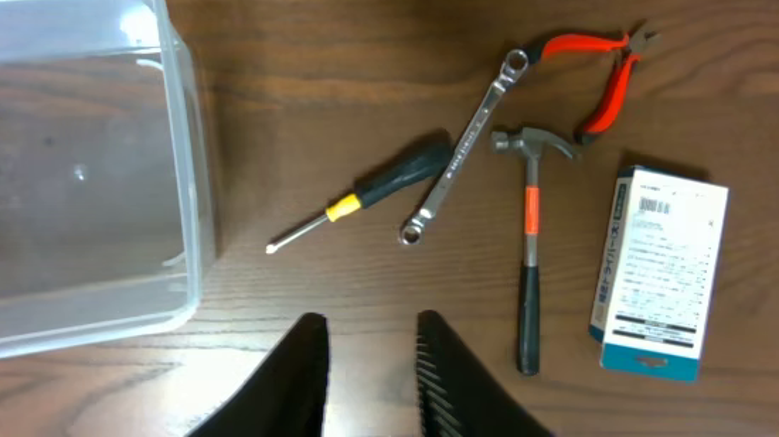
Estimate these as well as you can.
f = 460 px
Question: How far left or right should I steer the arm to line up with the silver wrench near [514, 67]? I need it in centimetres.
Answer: The sideways correction needed to align the end effector with the silver wrench near [514, 67] is 11.1 cm to the right.

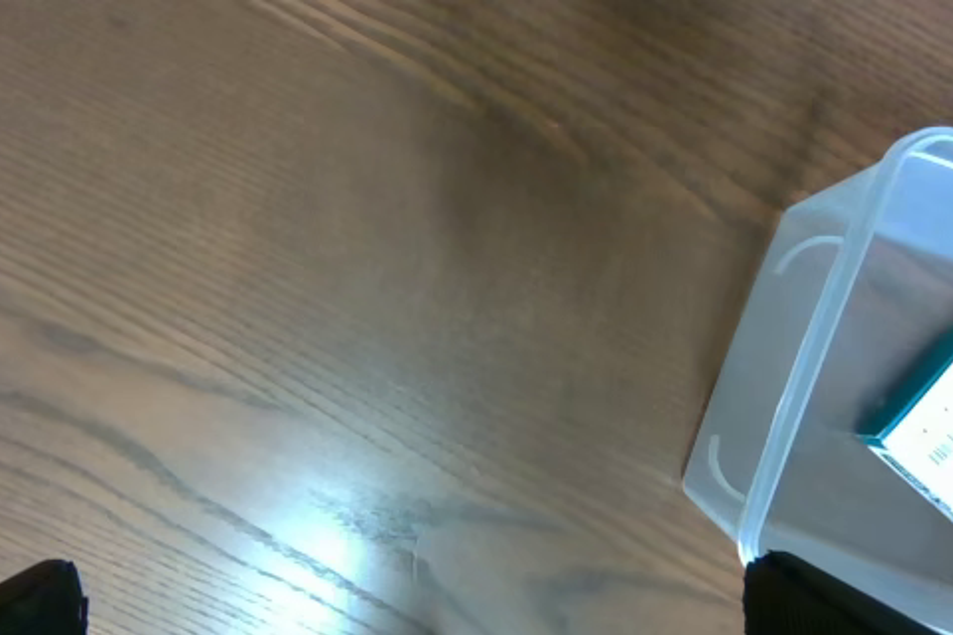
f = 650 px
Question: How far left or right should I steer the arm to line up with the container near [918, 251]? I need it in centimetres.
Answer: The sideways correction needed to align the end effector with the container near [918, 251] is 25.1 cm to the right.

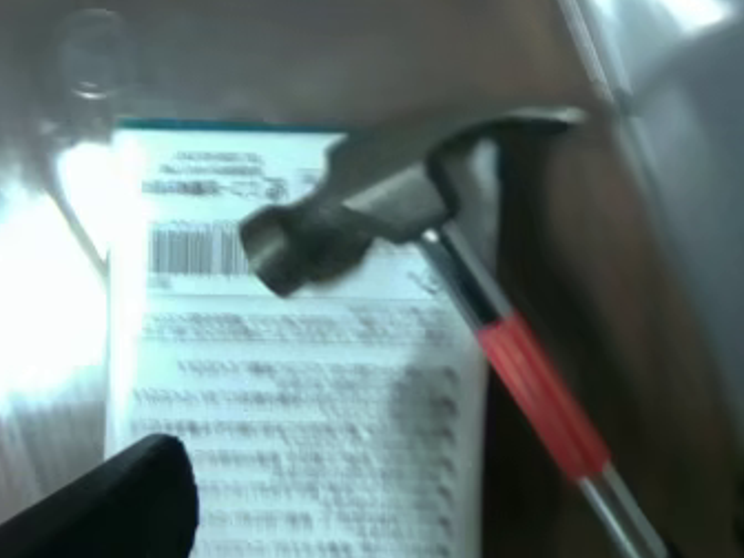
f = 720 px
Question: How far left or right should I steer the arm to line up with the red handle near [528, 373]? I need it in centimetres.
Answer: The sideways correction needed to align the end effector with the red handle near [528, 373] is 1.3 cm to the right.

